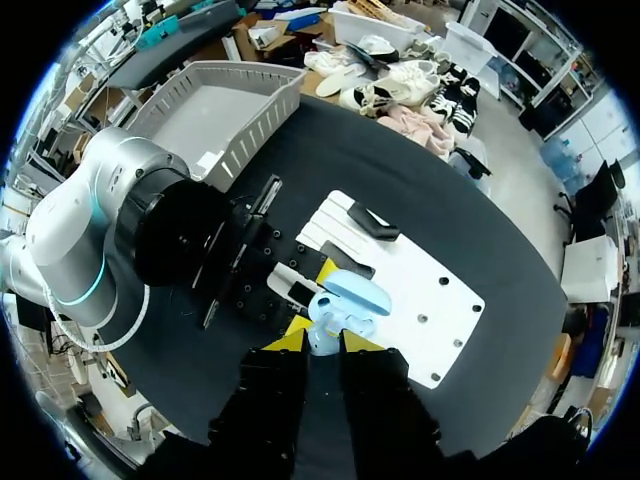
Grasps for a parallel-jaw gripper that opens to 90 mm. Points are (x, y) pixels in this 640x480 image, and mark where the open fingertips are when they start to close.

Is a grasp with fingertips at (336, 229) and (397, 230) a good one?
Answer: No

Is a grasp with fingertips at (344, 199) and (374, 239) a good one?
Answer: No

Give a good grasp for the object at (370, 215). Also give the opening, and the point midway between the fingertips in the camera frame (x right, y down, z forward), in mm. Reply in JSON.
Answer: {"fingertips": [[361, 239], [378, 214]], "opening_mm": 43, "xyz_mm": [60, -32, 269]}

